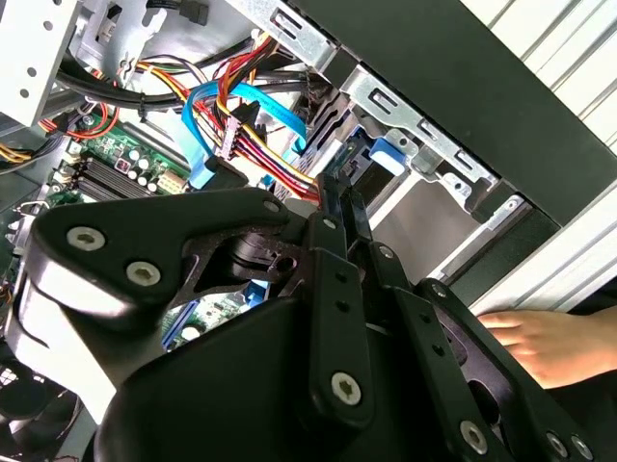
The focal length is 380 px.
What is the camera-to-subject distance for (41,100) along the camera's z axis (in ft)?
0.52

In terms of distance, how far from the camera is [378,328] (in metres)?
0.10

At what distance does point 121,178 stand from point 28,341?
0.900 ft

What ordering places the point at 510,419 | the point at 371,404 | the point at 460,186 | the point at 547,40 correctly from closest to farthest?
the point at 371,404, the point at 510,419, the point at 460,186, the point at 547,40

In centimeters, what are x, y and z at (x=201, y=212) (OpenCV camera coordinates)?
(-2.6, -0.4, 9.4)

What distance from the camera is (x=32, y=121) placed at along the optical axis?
0.531 feet

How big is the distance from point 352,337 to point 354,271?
25 mm

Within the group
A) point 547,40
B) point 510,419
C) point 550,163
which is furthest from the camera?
point 547,40

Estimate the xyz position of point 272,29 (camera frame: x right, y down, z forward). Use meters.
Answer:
(-0.013, -0.075, 0.141)

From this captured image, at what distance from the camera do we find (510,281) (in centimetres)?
40.9

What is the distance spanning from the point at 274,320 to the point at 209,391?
0.02 meters

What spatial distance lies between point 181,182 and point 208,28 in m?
0.12

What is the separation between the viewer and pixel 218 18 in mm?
286

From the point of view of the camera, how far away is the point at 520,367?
10.1 centimetres

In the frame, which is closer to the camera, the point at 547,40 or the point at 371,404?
the point at 371,404

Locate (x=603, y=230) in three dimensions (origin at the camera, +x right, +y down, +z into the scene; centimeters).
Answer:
(29.7, 0.1, 37.7)

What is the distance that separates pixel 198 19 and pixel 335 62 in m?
0.19

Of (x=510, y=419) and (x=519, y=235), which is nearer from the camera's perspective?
(x=510, y=419)

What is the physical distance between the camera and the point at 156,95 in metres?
0.27

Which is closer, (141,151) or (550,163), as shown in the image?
(550,163)

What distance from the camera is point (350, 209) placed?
0.15 m

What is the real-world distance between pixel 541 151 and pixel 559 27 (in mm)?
208

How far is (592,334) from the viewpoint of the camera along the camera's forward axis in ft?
1.37
